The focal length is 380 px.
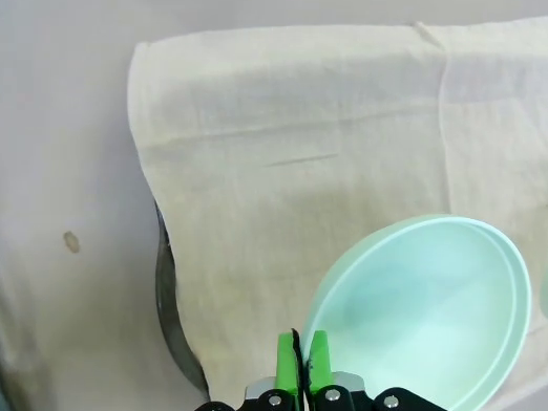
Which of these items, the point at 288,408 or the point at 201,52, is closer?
the point at 288,408

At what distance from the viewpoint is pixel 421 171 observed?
0.891 ft

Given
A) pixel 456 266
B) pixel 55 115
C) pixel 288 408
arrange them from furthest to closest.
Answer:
pixel 55 115
pixel 456 266
pixel 288 408

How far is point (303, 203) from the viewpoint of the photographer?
0.249 metres

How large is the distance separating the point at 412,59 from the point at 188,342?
25.9cm

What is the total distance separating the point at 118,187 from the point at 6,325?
13.6cm

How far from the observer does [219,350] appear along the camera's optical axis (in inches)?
9.51

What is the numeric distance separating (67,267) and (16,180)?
0.226ft

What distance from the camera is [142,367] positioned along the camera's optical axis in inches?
9.68

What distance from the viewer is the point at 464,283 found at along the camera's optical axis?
16.0 cm

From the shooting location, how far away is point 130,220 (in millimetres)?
234

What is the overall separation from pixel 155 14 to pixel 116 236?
15.0 centimetres

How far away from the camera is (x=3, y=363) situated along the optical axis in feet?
0.718

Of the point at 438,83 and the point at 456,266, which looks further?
the point at 438,83

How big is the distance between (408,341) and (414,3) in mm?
256

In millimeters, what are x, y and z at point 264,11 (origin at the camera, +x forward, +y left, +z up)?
(241, 7, 135)

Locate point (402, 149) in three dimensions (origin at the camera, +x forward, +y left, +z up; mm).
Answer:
(267, -94, 42)

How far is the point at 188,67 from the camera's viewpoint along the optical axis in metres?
0.227

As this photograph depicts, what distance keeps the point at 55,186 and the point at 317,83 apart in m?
0.185

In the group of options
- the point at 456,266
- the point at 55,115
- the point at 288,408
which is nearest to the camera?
the point at 288,408

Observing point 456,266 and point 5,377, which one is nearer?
point 456,266

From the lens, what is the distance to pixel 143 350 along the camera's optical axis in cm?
24.5

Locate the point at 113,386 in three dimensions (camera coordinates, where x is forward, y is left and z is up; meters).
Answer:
(0.242, 0.119, -0.132)
